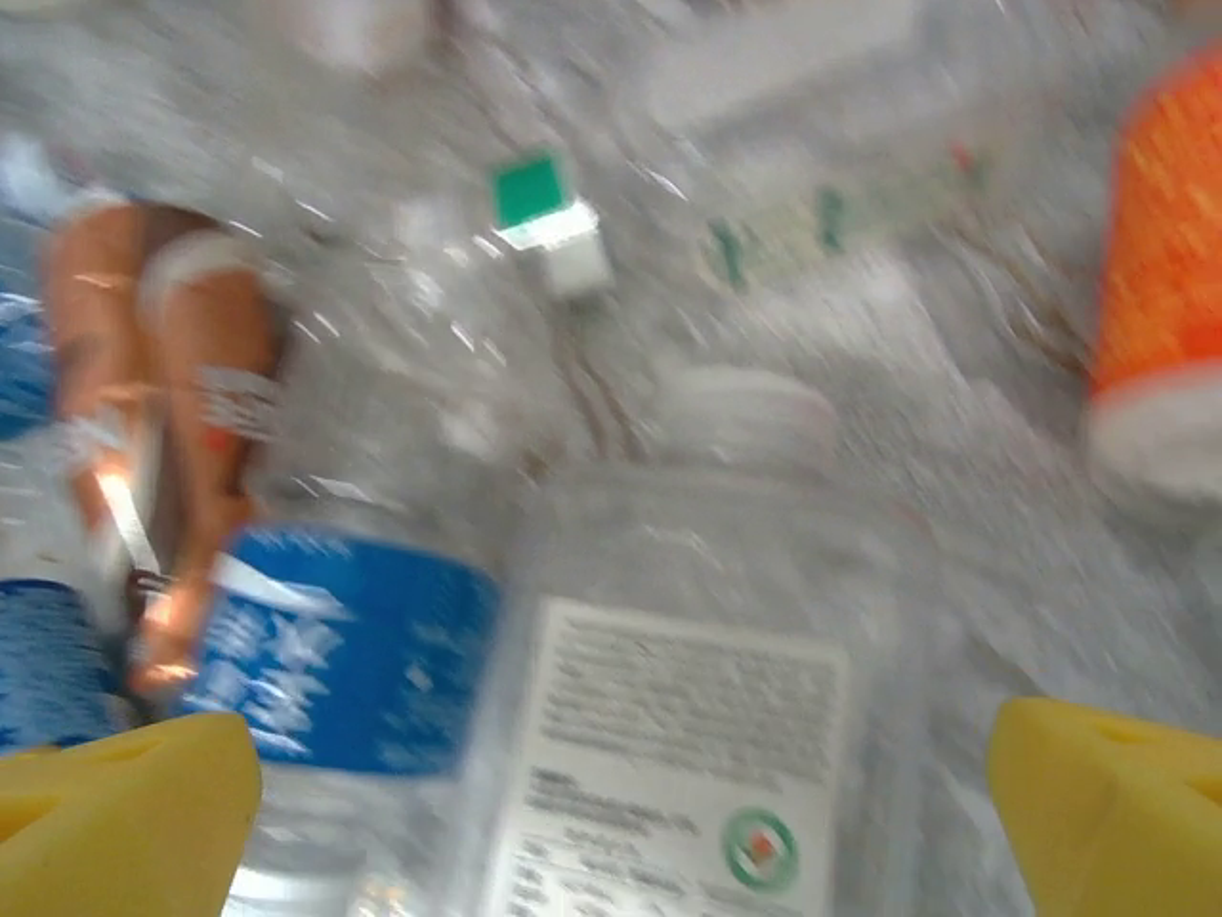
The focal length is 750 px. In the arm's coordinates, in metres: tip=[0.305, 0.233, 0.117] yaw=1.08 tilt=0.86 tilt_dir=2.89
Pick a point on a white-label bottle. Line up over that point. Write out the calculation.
White-label bottle: at (669, 765)
Going straight down, the gripper lands at: (698, 748)
Gap right in the picture ≈ -0.006 m
Gap up in the picture ≈ -0.003 m
Picture right, in the arm's axes = (cos(yaw), sin(yaw)) = (cos(1.08), sin(1.08)) = (0.471, 0.882)
Picture up, in the arm's axes = (-sin(yaw), cos(yaw)) = (-0.882, 0.471)
Move = gap right × picture right + gap up × picture up = -0.006 × (0.471, 0.882) + (-0.003) × (-0.882, 0.471) = (0.000, -0.007) m
Target = tip + move = (0.305, 0.233) + (0.000, -0.007) = (0.305, 0.226) m
Distance to move = √(0.000² + (-0.007)²) = 0.007 m
Lined up before moving (within 0.02 m)? 0.007 < 0.02, so yes
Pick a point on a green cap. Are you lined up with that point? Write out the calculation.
Green cap: at (533, 193)
Going straight down, the gripper lands at: (698, 748)
Gap right in the picture ≈ -0.033 m
Gap up in the picture ≈ 0.133 m
Picture right, in the arm's axes = (cos(yaw), sin(yaw)) = (cos(1.08), sin(1.08)) = (0.471, 0.882)
Picture up, in the arm's axes = (-sin(yaw), cos(yaw)) = (-0.882, 0.471)
Move = gap right × picture right + gap up × picture up = -0.033 × (0.471, 0.882) + 0.133 × (-0.882, 0.471) = (-0.133, 0.034) m
Target = tip + move = (0.305, 0.233) + (-0.133, 0.034) = (0.172, 0.267) m
Distance to move = √((-0.133)² + 0.034²) = 0.137 m
Lined up (within 0.02 m)? 0.137 ≥ 0.02, so no
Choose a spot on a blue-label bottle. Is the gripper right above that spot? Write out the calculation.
Blue-label bottle: at (346, 669)
Going straight down, the gripper lands at: (698, 748)
Gap right in the picture ≈ -0.068 m
Gap up in the picture ≈ 0.016 m
Picture right, in the arm's axes = (cos(yaw), sin(yaw)) = (cos(1.08), sin(1.08)) = (0.471, 0.882)
Picture up, in the arm's axes = (-sin(yaw), cos(yaw)) = (-0.882, 0.471)
Move = gap right × picture right + gap up × picture up = -0.068 × (0.471, 0.882) + 0.016 × (-0.882, 0.471) = (-0.046, -0.052) m
Target = tip + move = (0.305, 0.233) + (-0.046, -0.052) = (0.259, 0.181) m
Distance to move = √((-0.046)² + (-0.052)²) = 0.069 m
Lined up (within 0.02 m)? 0.069 ≥ 0.02, so no
